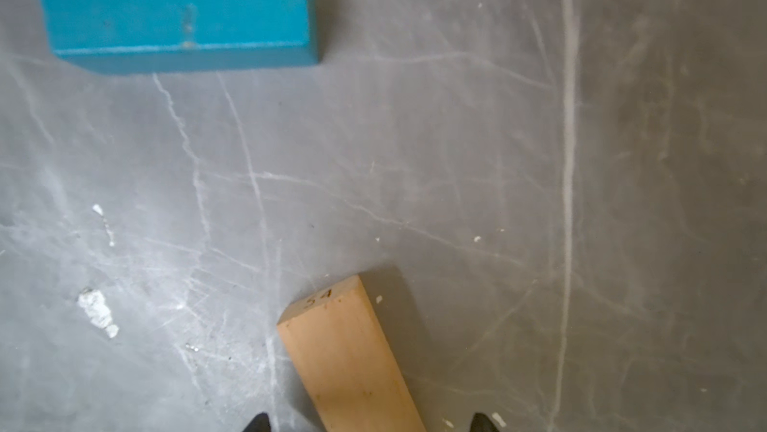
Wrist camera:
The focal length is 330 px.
<question>Which way must you shift to be aligned with the light blue block located at column 166, row 10: left or right? Answer in a sentence.</question>
<answer>Pretty sure it's left.</answer>
<question>How far does the hand need to go straight ahead to be even with the light blue block located at column 166, row 10? Tell me briefly.</question>
<answer>Approximately 2.7cm.</answer>
<question>Vertically, in the tool's frame, how far is it from the tool tip's line to the light blue block located at column 166, row 10? Answer in a sentence.</question>
<answer>Jog 9.9cm up.</answer>
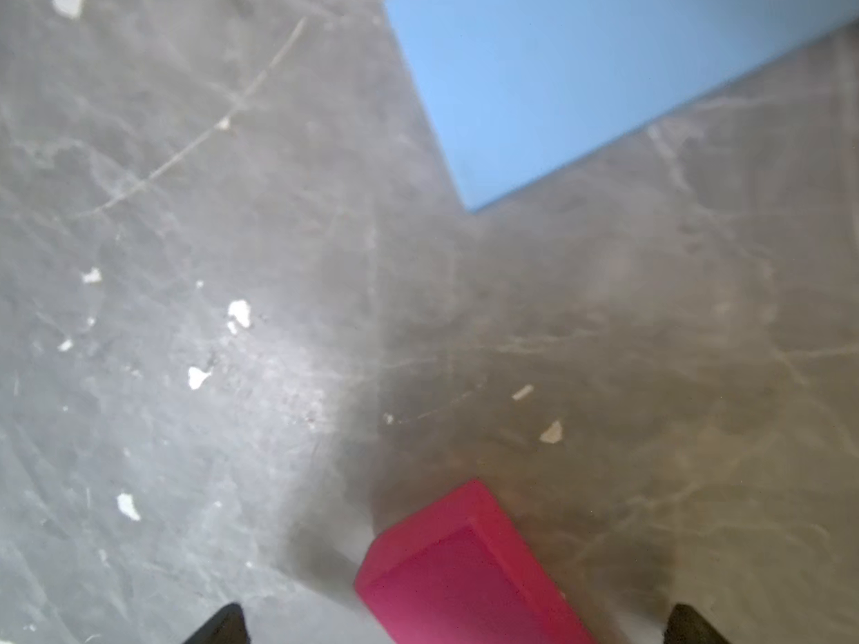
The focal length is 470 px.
<question>Which way must you shift to be aligned with the light-blue block located at column 558, row 45: left or right? Answer in a sentence.</question>
<answer>Pretty sure it's right.</answer>
<question>How far does the hand need to go straight ahead to be even with the light-blue block located at column 558, row 45? Tell me briefly.</question>
<answer>Approximately 1.1cm.</answer>
<question>Vertically, in the tool's frame, how far is it from the tool tip's line to the light-blue block located at column 558, row 45? Answer in a sentence.</question>
<answer>Jog 9.6cm up.</answer>
